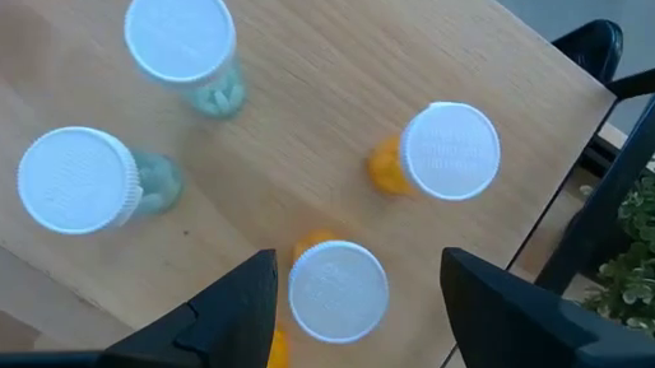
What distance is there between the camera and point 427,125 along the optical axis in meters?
0.11

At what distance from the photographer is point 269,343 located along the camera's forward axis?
3.67 inches

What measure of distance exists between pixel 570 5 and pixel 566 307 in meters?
1.51

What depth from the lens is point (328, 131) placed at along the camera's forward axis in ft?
0.55

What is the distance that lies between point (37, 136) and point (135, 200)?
0.08m

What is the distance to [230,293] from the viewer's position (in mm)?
77

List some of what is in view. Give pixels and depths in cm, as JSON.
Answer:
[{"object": "orange bottles", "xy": [339, 292], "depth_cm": 10.7}]

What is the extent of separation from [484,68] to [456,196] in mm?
90

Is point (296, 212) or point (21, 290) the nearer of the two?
point (296, 212)

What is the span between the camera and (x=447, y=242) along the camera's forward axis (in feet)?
0.57

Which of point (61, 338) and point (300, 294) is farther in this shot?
point (61, 338)

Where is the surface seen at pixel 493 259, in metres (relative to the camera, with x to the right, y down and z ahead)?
(0.071, 0.032, 0.176)

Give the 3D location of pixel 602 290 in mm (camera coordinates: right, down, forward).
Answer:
(144, 56, 214)

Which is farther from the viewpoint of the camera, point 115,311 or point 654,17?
point 654,17

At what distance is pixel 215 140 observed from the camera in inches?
6.39

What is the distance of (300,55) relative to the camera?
16.6 cm

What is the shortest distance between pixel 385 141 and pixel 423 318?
0.249 feet

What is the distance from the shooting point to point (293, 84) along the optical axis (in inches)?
6.53
